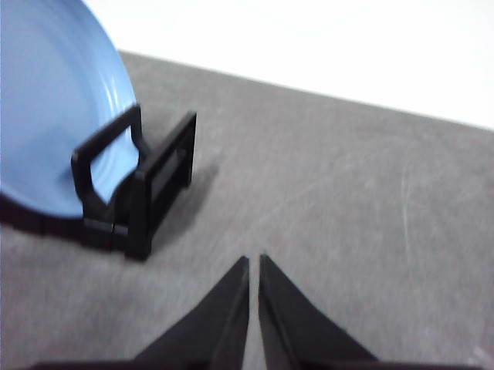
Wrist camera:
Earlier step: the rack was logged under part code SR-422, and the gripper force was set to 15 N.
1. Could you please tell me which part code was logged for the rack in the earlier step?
SR-422
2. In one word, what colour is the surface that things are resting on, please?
Grey
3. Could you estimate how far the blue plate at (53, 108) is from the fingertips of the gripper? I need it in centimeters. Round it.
about 26 cm
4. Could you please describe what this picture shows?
A light blue, round, plate-like object stands in a black slotted holder on a speckled grey surface, with dark gripper tips at the bottom edge and a plain white background.
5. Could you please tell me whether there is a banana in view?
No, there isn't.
